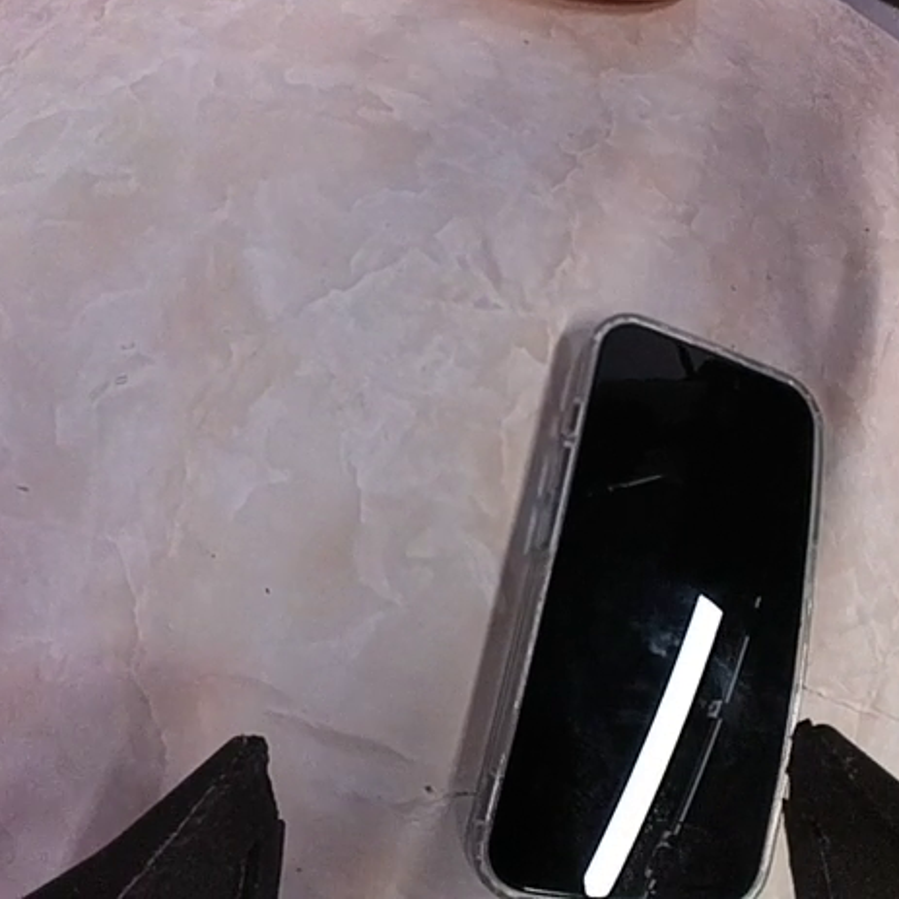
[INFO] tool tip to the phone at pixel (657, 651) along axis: 5.5 cm
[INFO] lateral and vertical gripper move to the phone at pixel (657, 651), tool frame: right 3.1 cm, down 2.8 cm
